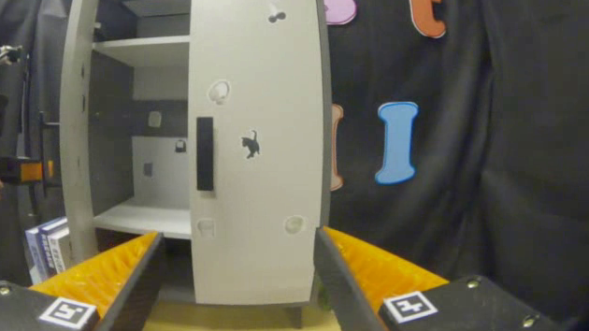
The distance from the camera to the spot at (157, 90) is 771 mm.
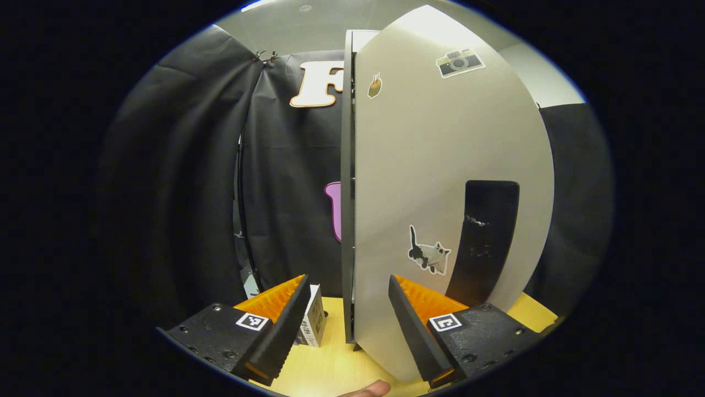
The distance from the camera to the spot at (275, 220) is 635 mm.
